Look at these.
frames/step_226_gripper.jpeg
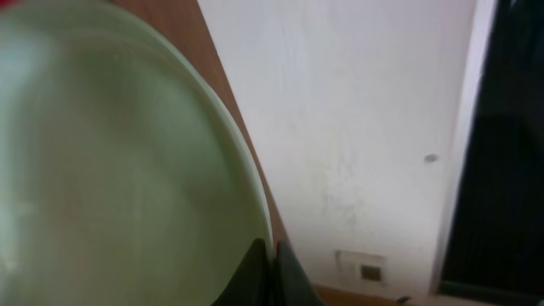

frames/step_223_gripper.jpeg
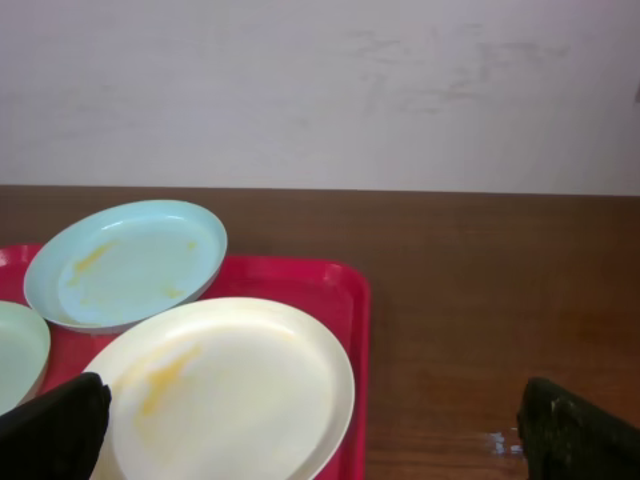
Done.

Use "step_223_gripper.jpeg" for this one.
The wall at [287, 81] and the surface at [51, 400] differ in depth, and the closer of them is the surface at [51, 400].
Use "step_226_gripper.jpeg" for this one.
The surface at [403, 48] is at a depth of 384 millimetres.
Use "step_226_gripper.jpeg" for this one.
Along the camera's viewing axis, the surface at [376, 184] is 563 millimetres out.
